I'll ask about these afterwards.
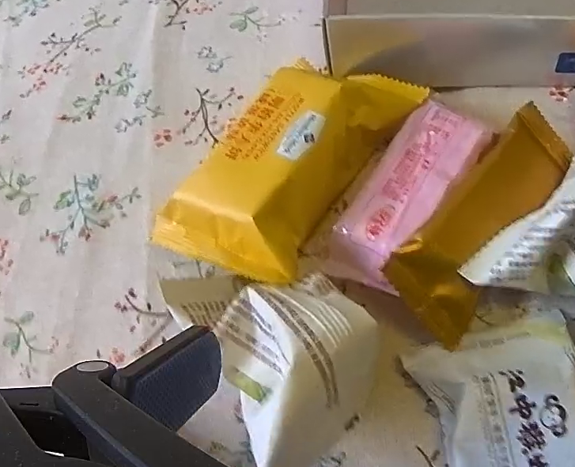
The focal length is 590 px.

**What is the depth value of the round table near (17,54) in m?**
0.367

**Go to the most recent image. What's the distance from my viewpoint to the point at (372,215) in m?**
0.223

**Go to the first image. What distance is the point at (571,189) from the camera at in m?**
0.182

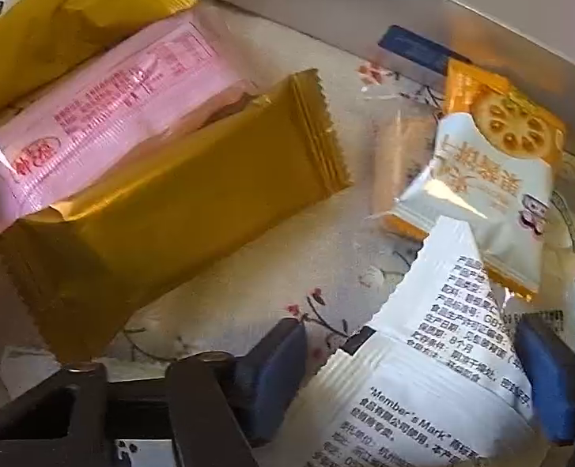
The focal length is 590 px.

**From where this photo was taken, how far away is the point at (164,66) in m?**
0.162

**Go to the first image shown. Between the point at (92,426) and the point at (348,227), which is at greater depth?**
point at (348,227)

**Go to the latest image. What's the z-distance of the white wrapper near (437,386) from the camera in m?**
0.108

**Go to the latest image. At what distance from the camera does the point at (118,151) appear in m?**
0.150

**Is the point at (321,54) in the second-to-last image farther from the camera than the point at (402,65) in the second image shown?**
yes

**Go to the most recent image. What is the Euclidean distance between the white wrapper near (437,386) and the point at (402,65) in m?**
0.134

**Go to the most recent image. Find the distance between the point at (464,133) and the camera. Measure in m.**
0.166

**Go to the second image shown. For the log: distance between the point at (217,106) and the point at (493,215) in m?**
0.085

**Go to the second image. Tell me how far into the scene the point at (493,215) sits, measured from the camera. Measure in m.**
0.162

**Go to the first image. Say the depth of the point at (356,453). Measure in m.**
0.203

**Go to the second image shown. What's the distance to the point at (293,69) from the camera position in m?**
0.200

